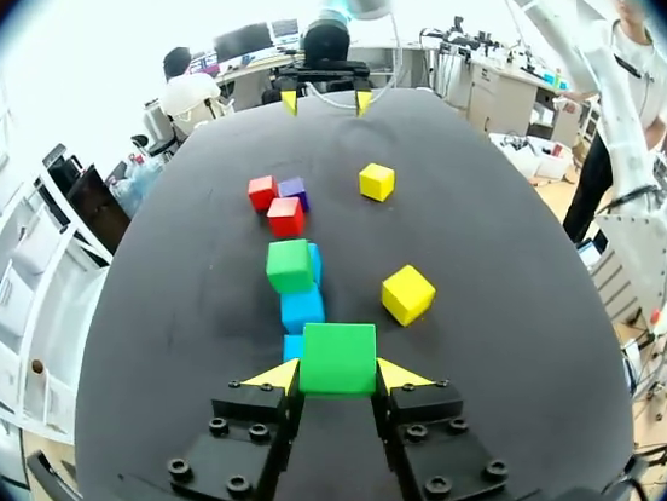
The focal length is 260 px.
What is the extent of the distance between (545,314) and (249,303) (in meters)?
0.297

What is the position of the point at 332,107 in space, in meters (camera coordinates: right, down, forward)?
(-0.002, -0.337, 0.531)

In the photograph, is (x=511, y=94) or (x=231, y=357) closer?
(x=231, y=357)

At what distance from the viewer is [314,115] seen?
1.664 feet

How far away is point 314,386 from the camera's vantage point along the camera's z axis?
0.292 feet

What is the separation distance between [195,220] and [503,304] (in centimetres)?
39.1

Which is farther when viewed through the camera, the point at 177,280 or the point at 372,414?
the point at 177,280

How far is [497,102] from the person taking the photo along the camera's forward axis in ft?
4.310

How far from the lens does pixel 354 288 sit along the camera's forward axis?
0.230 meters

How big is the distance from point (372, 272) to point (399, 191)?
0.128 m

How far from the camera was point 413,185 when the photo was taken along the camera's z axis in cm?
31.6

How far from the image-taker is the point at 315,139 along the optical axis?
426 millimetres

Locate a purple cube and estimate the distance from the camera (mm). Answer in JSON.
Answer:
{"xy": [295, 190], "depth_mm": 282}

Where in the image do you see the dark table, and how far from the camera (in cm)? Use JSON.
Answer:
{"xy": [181, 334], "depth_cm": 21.4}

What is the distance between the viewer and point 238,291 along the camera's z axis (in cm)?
24.2

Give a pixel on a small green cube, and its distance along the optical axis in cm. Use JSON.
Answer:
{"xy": [337, 355], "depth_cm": 9.6}

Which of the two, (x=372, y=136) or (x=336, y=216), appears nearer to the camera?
(x=336, y=216)

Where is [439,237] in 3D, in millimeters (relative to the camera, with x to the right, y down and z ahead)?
(113, -15, 257)

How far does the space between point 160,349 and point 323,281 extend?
0.188 metres

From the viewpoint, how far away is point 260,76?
84.91 inches
